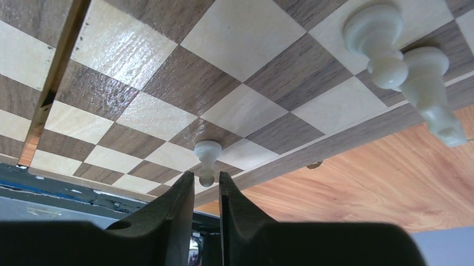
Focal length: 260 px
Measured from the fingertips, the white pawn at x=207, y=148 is 0.017m away.
